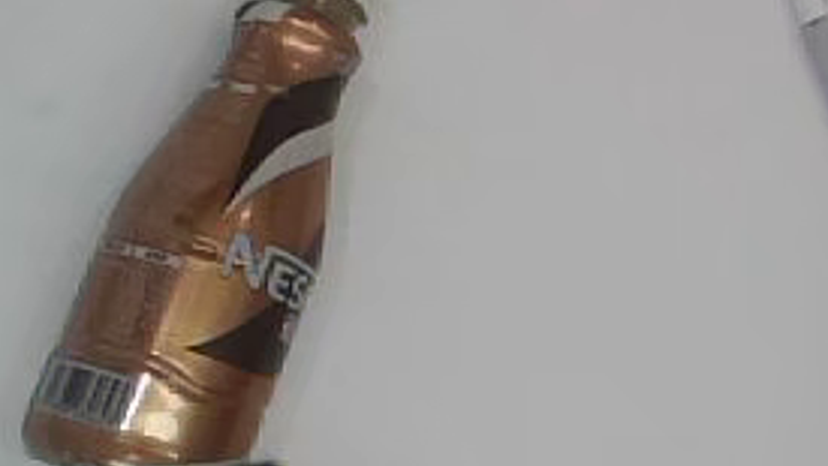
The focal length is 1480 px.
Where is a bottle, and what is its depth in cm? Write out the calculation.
Pixel: (215, 257)
Endpoints: (131, 182), (318, 257)
Size in the image = √((318 − 131)² + (257 − 182)²) = 201 px
True size ≈ 5.4 cm
Distance = focal length × true size / size in the image = 1480 × 5.4 / 201 = 39.8 cm
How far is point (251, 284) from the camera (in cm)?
39.2
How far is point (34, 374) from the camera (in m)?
0.43
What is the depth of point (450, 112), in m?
0.47
